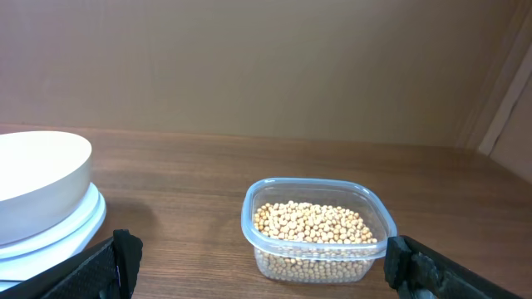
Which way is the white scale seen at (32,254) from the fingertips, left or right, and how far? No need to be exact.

Left 24 centimetres.

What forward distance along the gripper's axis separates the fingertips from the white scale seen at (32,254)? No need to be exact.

13 centimetres.

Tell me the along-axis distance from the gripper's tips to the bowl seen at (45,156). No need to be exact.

24 centimetres.

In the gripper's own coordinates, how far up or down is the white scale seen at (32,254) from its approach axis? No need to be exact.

Down 14 centimetres.

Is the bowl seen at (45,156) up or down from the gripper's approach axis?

Down.

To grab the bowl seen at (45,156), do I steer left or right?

Left.

